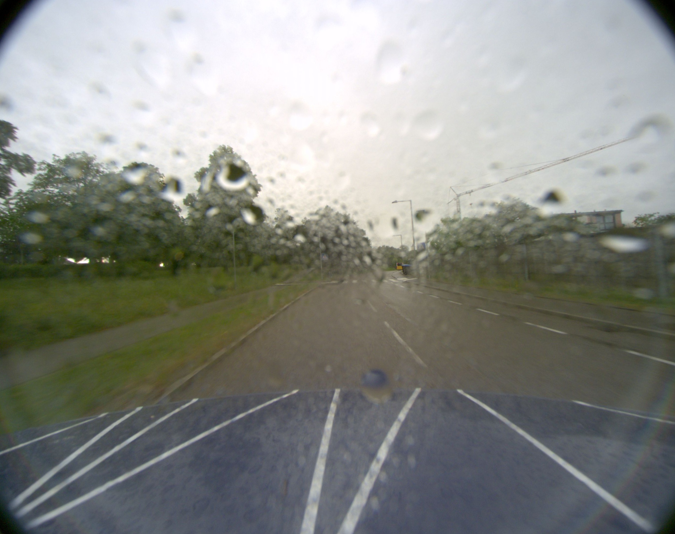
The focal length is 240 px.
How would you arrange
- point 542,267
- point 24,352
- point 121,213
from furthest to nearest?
1. point 121,213
2. point 542,267
3. point 24,352

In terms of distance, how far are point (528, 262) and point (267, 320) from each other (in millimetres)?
12841

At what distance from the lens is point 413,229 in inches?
979

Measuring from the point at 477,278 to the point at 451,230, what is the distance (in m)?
11.9

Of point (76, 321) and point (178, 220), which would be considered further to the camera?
point (178, 220)

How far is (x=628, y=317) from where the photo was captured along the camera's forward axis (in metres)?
6.15

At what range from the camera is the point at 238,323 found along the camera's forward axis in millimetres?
6872

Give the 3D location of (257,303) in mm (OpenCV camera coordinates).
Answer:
(-3869, 1748, 11490)

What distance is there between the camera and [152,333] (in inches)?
265

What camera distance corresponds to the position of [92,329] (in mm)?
6355

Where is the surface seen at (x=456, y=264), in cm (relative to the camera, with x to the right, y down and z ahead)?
(964, -18, 1923)

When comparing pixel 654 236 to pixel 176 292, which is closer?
pixel 654 236

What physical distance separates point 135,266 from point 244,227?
1140 cm

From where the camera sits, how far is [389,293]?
47.4 ft

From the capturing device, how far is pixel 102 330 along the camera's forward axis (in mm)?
6588

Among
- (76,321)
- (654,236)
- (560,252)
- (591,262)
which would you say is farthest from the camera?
(560,252)

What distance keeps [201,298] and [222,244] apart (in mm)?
18090

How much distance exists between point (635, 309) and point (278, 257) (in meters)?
51.1

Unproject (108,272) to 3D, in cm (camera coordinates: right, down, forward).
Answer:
(-2115, 54, 2200)

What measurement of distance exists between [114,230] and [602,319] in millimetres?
26657

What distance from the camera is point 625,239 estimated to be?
7.93 metres

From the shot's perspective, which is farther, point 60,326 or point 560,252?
point 560,252

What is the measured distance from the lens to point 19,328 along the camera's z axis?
17.2ft
